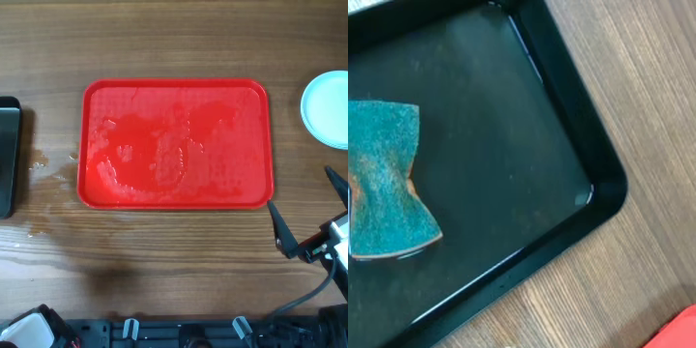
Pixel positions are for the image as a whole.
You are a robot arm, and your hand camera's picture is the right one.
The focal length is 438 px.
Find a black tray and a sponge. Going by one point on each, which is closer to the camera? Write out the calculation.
Black tray: pixel (523, 151), depth ≈ 33.2 cm
Sponge: pixel (383, 180), depth ≈ 25.6 cm
Compare the depths: 25.6 < 33.2
Answer: sponge
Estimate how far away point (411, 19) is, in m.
0.282
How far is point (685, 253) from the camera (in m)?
0.421
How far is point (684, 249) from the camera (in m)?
0.420
